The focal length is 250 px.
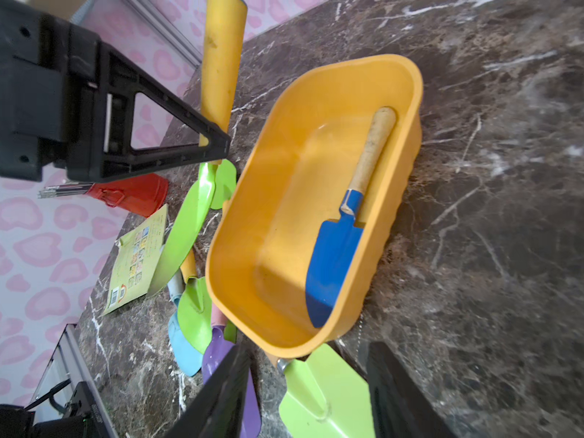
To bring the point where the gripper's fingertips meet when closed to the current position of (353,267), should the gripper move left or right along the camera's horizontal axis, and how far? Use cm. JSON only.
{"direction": "right", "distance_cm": 3.6}

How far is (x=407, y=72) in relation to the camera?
188 millimetres

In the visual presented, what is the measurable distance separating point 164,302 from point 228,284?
0.21 meters

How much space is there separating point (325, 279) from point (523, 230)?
153 mm

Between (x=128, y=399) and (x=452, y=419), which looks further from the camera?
(x=128, y=399)

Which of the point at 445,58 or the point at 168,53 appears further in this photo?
the point at 168,53

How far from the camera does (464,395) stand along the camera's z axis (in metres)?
0.16

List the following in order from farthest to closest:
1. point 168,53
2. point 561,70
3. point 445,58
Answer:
point 168,53 → point 445,58 → point 561,70

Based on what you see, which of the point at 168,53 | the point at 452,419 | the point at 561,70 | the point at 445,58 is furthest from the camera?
the point at 168,53

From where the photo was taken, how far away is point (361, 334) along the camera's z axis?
0.679 feet

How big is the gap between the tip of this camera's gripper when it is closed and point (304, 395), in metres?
0.14

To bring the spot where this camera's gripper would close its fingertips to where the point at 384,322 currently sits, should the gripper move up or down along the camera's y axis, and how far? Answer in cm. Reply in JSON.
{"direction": "down", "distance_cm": 2.9}

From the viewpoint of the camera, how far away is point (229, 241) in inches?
10.67

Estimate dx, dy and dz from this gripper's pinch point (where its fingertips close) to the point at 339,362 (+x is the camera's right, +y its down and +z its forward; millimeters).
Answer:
(34, 59, 105)

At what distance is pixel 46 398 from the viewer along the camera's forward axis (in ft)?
1.33

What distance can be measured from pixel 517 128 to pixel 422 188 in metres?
0.08

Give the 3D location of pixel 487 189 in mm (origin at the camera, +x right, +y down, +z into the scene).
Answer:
(154, -21, 187)

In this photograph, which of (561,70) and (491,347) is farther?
(561,70)

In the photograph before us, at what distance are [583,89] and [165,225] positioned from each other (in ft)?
1.85

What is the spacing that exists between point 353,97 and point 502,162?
14.7 cm

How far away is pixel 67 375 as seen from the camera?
0.52 m

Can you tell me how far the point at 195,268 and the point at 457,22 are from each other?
1.368 feet

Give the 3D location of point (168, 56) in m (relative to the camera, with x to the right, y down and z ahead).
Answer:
(-0.340, -0.417, 0.694)

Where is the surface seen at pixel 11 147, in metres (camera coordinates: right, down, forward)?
(-0.117, -0.028, 0.108)

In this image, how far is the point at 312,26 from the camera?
0.42 meters

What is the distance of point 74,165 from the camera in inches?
4.92

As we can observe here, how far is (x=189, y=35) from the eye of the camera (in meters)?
0.67
